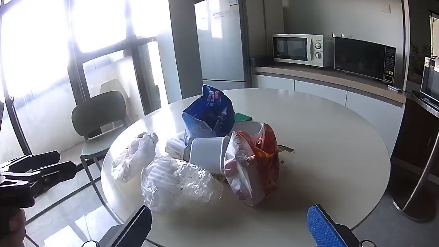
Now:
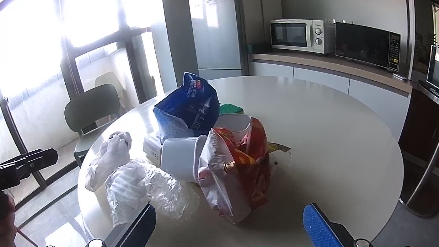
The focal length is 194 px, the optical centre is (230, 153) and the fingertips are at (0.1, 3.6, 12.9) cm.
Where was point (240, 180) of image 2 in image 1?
[258, 169]
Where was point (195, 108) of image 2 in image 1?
[214, 115]
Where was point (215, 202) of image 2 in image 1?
[238, 188]
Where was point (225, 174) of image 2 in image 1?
[248, 164]
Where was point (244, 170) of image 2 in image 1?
[261, 162]
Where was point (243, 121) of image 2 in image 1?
[255, 126]
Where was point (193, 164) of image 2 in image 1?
[219, 158]
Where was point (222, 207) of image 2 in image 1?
[244, 191]
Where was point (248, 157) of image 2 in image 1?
[264, 152]
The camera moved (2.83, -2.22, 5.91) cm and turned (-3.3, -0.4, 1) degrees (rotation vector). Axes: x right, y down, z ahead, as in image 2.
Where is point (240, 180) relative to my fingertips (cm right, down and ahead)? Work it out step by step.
In image 1: (258, 169)
Lens distortion: small
Corrected for the turn = (258, 169) rotated by (3.3, 0.4, -1) degrees = (259, 157)
Disparity in y = 157 - 180 = -23 px
Pixels from centre = 157 - 153 = 4 px
Depth = (focal length * move down - pixels from centre * move ahead) / disparity = (194 * (-2.22) - 4 * 5.91) / (-23) = (-430.68 - 23.64) / (-23) = -454.32 / (-23) = 19.8 cm
Right of the camera = (x - centre x) * depth / focal length = (240 - 230) * 19.8 / 194 = 1.0 cm
Down from the camera = (y - centre y) * depth / focal length = (180 - 153) * 19.8 / 194 = 2.8 cm
Offset = (right, down, depth) - fingertips = (1.0, 2.8, 19.8) - (0.1, 3.6, 12.9) = (0.9, -0.8, 6.9) cm
Between the fingers? no
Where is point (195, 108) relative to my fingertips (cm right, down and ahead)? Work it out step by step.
In image 1: (214, 115)
Lens distortion: too large to triangulate
Depth by eye ≈ 30.4 cm
Right of the camera ≈ -5.7 cm
Down from the camera ≈ -7.2 cm
Offset = (right, down, depth) - fingertips = (-5.7, -7.2, 30.4) - (0.1, 3.6, 12.9) = (-5.8, -10.8, 17.5) cm
Between the fingers? no
